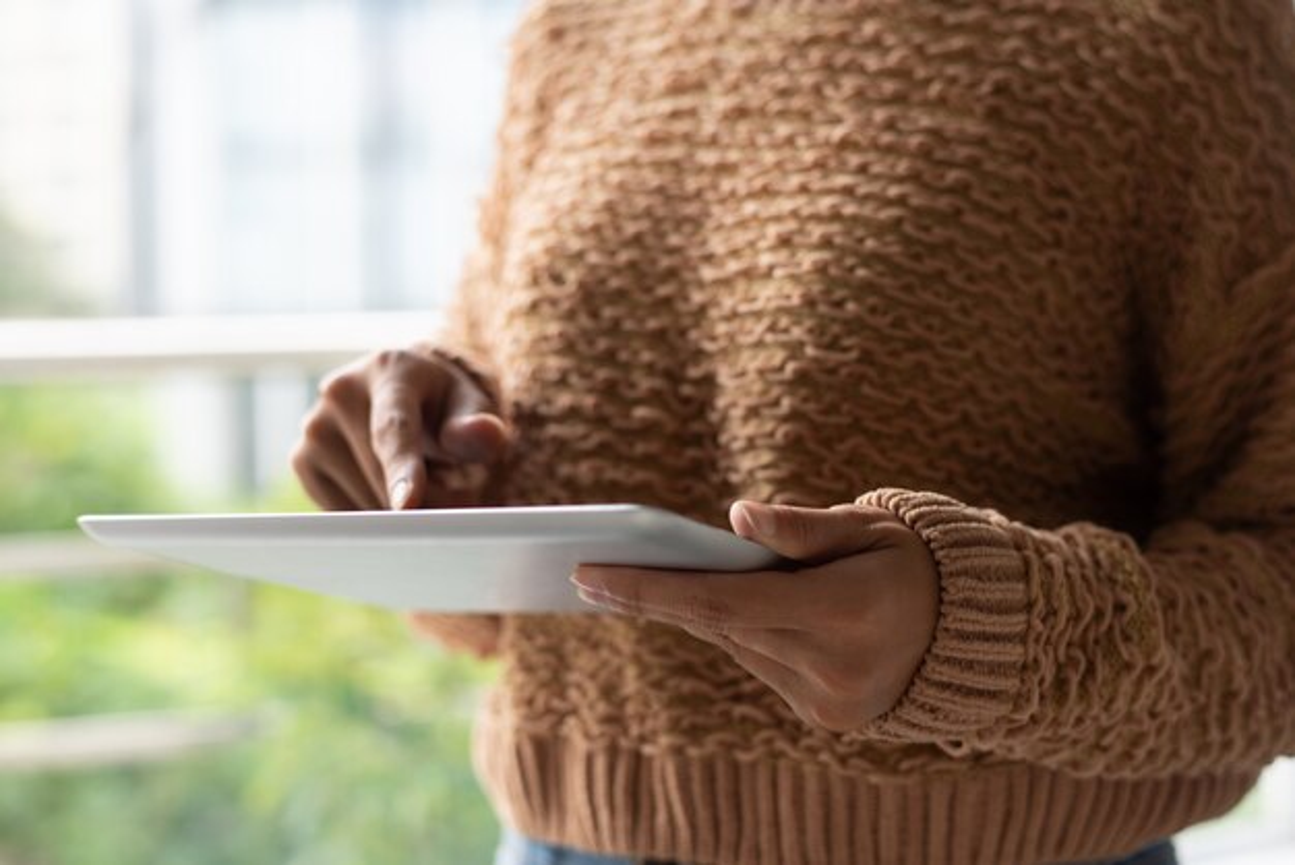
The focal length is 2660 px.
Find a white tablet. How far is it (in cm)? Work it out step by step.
Pixel: (439, 549)
Edge pixels: (85, 530), (774, 555)
Size in the image = sqrt((774 - 85)^2 + (555 - 530)^2) = 689 px
Physical size: about 26.5 cm
Distance = focal length * physical size / size in the image = 2660 * 26.5 / 689 = 102.3 cm
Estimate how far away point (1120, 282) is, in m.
1.26
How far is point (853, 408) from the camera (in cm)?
123.1
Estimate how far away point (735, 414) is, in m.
1.26
